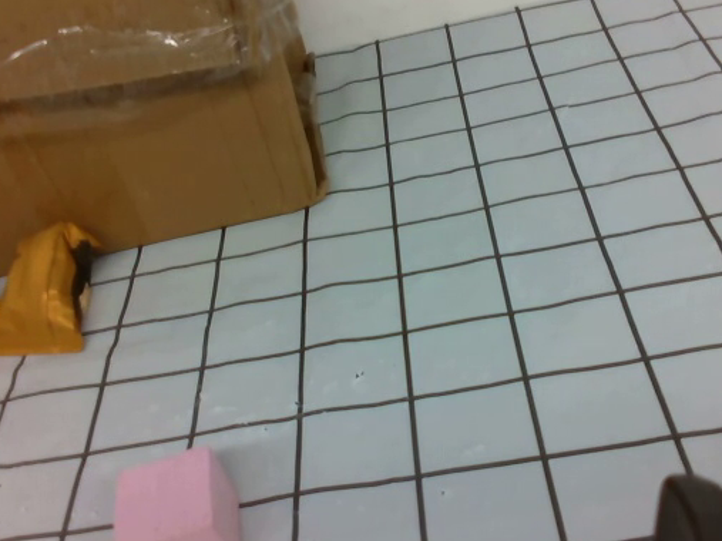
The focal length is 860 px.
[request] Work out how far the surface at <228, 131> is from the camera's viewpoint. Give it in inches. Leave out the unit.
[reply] 17.8
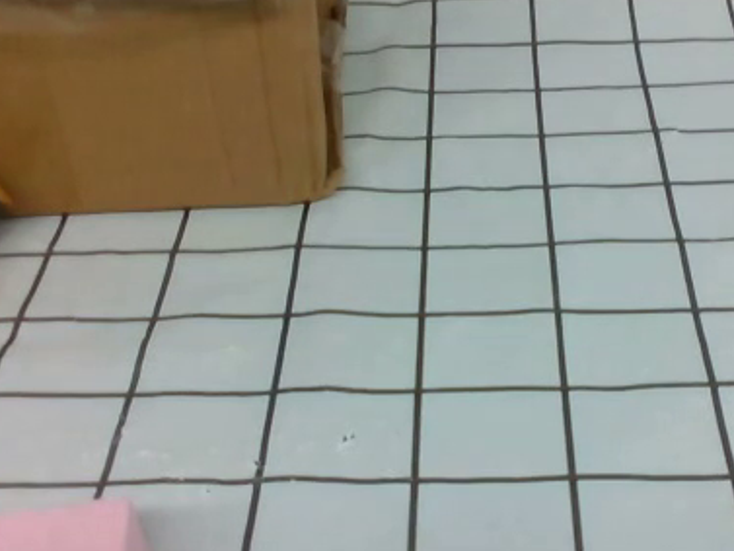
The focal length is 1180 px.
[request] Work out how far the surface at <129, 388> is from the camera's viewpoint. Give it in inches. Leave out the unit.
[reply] 16.8
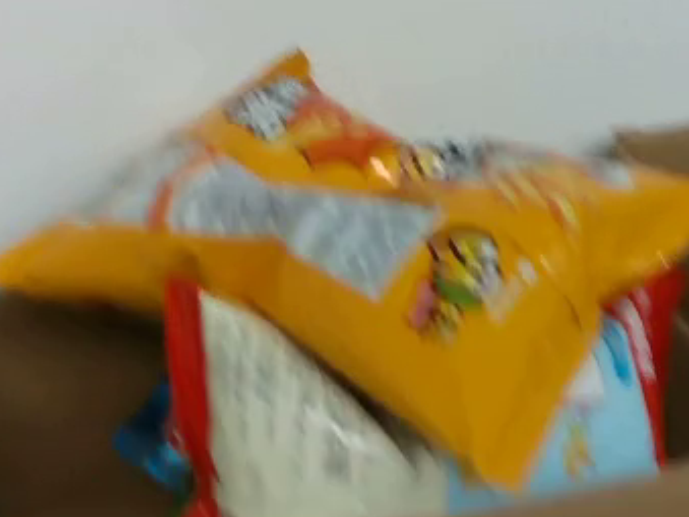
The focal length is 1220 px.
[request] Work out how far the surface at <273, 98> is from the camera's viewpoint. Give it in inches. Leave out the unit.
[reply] 21.6
